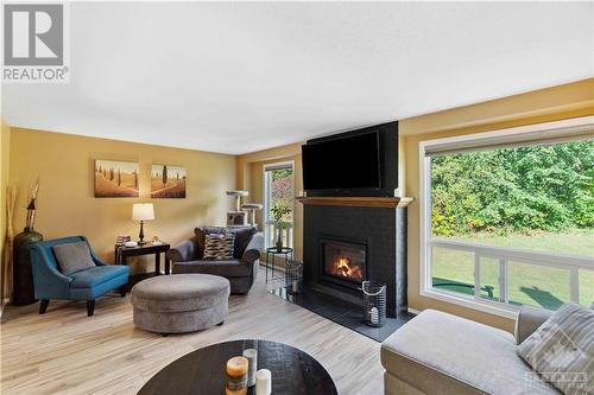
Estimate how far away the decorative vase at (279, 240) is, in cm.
434.6
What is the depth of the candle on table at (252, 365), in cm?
148.7
